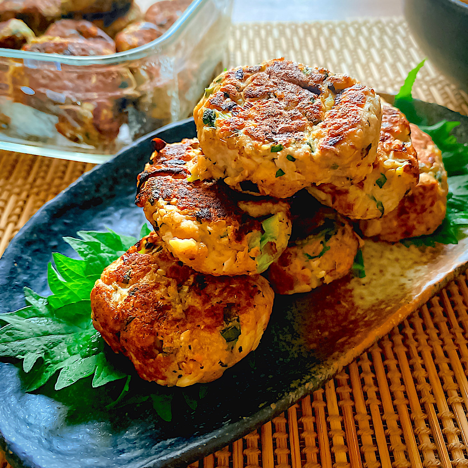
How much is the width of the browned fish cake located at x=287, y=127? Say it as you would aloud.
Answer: sixty-two millimetres
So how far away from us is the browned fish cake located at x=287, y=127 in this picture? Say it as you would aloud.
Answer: two hundred twenty-nine millimetres
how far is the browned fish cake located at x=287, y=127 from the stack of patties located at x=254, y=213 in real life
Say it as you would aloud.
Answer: thirty-two millimetres
